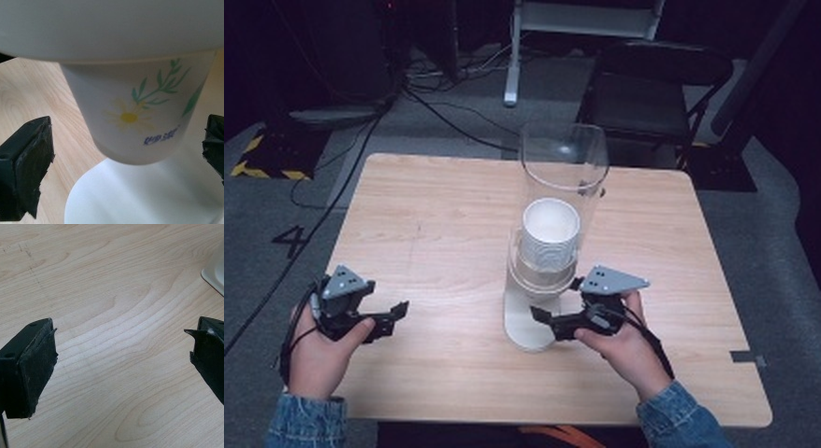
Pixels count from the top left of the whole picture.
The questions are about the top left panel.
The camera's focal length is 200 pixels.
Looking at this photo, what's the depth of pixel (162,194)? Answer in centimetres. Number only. 17.4
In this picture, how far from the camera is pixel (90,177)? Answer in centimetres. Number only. 19.4
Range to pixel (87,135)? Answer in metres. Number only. 0.249
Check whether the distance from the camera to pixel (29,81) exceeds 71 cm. Nope
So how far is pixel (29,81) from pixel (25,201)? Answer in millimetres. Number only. 321
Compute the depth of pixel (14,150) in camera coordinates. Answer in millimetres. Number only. 67
